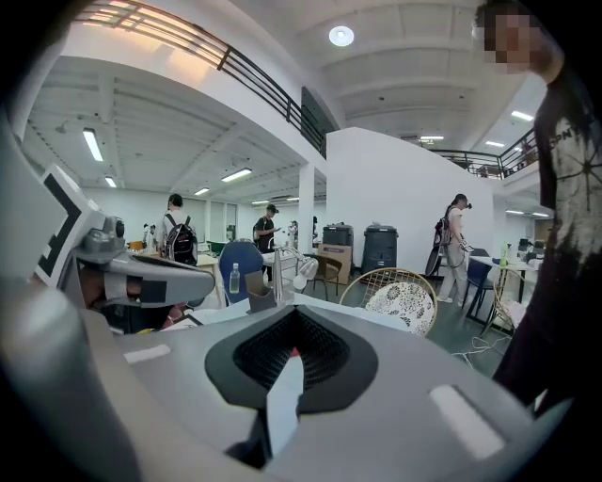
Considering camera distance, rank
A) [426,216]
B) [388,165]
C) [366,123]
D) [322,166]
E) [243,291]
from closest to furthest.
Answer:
[243,291] → [426,216] → [388,165] → [322,166] → [366,123]

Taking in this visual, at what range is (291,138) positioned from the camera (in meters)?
2.123

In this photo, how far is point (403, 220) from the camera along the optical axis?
2.437 meters

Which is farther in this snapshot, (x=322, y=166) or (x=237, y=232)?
(x=237, y=232)

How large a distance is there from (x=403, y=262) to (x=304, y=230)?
207.7 cm

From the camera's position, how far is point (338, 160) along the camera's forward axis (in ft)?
10.395

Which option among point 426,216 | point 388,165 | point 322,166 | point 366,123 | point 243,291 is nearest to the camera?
point 243,291

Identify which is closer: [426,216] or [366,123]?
[426,216]

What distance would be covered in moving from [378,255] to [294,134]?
2564 millimetres

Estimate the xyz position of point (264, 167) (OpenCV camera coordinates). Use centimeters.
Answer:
(-90.2, -178.8, 338.6)

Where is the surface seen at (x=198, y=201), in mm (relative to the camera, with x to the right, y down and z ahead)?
(-3897, -1328, 4684)

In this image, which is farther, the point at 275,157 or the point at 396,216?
the point at 275,157

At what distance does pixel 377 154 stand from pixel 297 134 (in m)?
1.795

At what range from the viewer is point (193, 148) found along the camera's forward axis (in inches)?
84.58

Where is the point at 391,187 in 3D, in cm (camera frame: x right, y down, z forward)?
(188.7, -100.4, 254.4)

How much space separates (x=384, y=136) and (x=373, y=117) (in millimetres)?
3090

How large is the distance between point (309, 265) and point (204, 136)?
286.7 centimetres

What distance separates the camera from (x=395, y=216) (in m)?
2.524

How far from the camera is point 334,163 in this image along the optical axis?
10.601ft

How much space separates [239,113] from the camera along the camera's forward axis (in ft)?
4.199

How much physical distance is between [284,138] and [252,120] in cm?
64.8

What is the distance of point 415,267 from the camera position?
2.302m

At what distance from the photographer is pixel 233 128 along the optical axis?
1739mm
